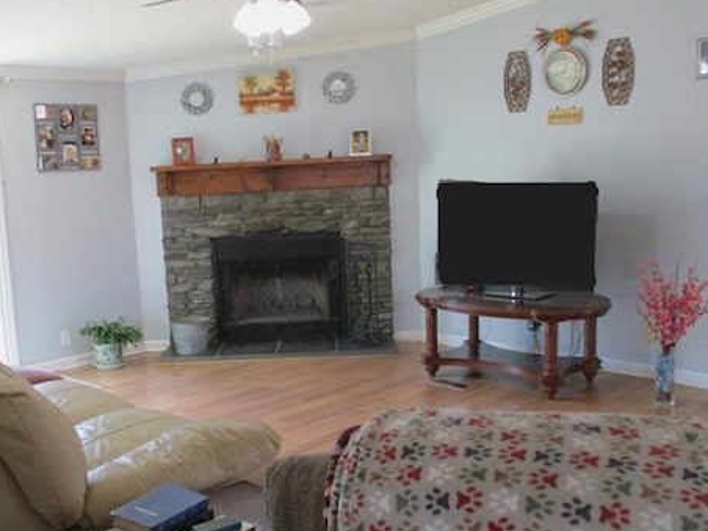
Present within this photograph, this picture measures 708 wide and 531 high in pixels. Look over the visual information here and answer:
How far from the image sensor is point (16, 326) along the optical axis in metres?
5.45

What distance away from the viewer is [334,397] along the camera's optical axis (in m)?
4.62

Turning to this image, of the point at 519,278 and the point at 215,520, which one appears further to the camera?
the point at 519,278

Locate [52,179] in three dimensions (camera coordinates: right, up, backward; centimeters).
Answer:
(-227, 65, -559)

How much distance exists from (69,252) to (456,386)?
3110 mm

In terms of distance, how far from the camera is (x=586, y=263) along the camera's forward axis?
459 centimetres

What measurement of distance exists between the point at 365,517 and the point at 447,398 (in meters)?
3.55

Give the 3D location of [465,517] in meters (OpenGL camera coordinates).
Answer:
(0.14, -0.33, -0.98)

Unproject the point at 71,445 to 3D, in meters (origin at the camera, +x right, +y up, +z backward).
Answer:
(-0.71, -0.45, -1.85)

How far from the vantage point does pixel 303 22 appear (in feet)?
10.4

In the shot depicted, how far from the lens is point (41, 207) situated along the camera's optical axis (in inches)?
218

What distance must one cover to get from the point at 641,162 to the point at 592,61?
0.70 metres

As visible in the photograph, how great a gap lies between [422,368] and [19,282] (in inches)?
118

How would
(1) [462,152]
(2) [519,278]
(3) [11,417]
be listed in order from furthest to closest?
(1) [462,152] > (2) [519,278] > (3) [11,417]

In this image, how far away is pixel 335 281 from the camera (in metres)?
6.00

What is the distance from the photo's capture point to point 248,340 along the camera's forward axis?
6.08 metres

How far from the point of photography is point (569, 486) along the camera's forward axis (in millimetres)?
965

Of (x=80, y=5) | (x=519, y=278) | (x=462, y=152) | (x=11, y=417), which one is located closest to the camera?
(x=11, y=417)

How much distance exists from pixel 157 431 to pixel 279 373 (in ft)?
8.41

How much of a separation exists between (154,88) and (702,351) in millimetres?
4313

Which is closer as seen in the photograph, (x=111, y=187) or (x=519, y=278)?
(x=519, y=278)

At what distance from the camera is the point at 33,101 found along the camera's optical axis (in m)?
5.47

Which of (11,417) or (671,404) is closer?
(11,417)
